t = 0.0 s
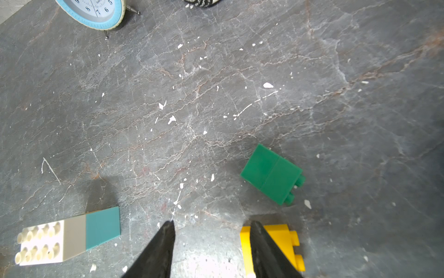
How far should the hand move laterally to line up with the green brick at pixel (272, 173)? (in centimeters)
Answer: right by 4.7 cm
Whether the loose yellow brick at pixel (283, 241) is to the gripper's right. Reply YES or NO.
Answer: YES
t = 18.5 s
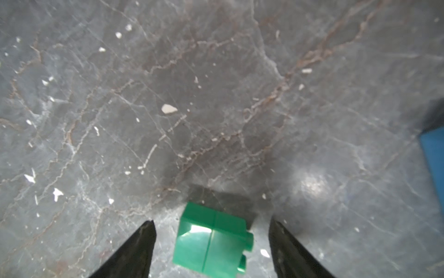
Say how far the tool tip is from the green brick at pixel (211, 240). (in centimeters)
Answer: roughly 0.8 cm
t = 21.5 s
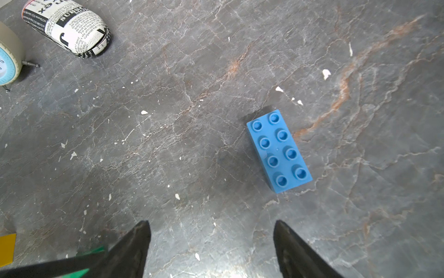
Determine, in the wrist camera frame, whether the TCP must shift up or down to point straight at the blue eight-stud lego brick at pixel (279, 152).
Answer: up
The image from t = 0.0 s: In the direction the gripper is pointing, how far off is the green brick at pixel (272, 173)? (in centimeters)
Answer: roughly 4.0 cm
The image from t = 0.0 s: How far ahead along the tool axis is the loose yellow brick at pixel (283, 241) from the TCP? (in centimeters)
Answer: roughly 1.1 cm
